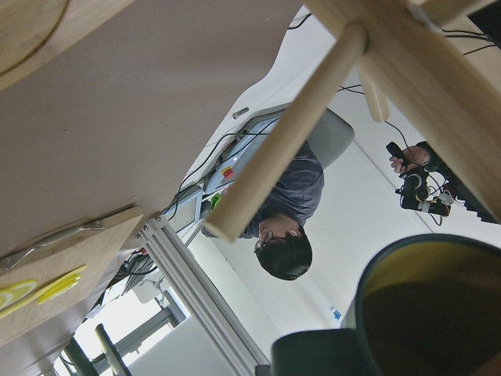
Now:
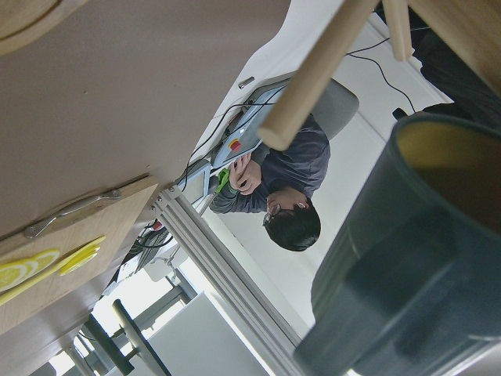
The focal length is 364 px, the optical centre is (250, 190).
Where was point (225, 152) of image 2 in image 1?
[217, 178]
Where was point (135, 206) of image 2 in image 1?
[118, 236]
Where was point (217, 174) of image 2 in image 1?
[209, 199]
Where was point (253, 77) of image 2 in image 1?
[247, 108]
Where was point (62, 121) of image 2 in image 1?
[42, 157]
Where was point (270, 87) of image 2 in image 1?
[264, 117]
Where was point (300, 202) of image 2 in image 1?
[292, 230]
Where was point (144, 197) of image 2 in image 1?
[128, 228]
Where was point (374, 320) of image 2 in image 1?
out of view
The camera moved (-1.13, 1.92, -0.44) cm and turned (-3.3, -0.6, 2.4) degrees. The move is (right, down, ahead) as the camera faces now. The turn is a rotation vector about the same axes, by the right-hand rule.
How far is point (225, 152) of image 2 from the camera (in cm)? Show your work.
In image 1: (217, 178)
Lens distortion: small
Without the rotation = (217, 178) rotated by (3.3, 0.6, -2.4) degrees = (220, 158)
Parallax in y = 158 - 152 = 6 px, too small to triangulate
Depth ≈ 97.5 cm
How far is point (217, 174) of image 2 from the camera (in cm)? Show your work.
In image 1: (209, 199)
Lens distortion: small
Without the rotation = (209, 199) rotated by (3.3, 0.6, -2.4) degrees = (213, 180)
Parallax in y = 180 - 174 = 6 px, too small to triangulate
Depth ≈ 127.7 cm
